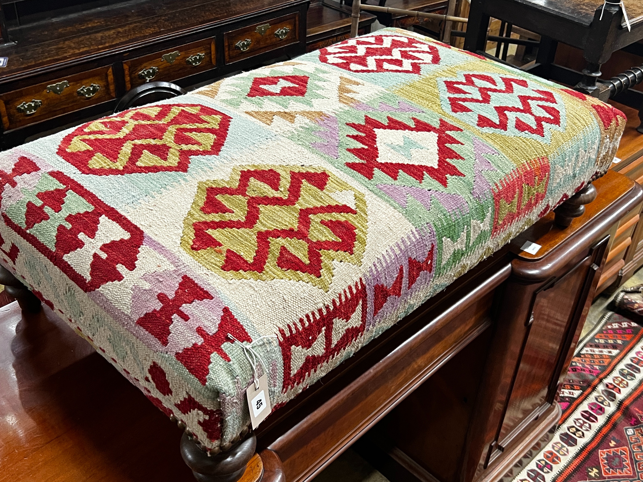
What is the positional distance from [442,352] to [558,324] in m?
0.36

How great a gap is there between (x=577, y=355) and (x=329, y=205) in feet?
4.24

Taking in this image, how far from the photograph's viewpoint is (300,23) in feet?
7.27

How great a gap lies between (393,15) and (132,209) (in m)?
2.17

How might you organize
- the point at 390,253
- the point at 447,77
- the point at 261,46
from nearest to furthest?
the point at 390,253, the point at 447,77, the point at 261,46

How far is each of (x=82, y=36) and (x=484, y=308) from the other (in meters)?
1.44

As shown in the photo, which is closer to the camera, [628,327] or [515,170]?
[515,170]

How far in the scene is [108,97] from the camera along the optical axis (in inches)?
70.8

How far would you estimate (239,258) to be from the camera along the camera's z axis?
21.3 inches

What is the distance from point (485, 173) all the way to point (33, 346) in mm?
556

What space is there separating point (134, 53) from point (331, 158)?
1320 millimetres

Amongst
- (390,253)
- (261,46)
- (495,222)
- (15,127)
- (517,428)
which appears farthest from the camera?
(261,46)

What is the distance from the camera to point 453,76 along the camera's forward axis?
871 mm

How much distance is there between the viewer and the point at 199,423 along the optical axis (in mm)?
480

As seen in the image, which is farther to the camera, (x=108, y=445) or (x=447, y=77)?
(x=447, y=77)

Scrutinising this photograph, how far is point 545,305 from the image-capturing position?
1017 mm

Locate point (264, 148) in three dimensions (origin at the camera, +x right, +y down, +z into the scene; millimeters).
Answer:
(-62, -101, 686)

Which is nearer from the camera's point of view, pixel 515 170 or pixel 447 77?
pixel 515 170

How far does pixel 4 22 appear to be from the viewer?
168 cm

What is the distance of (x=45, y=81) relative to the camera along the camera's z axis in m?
1.65

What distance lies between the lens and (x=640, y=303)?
1800mm

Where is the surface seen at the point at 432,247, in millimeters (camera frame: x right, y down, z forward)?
(112, 7, 634)

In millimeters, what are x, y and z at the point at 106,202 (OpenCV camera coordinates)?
(-200, -36, 585)
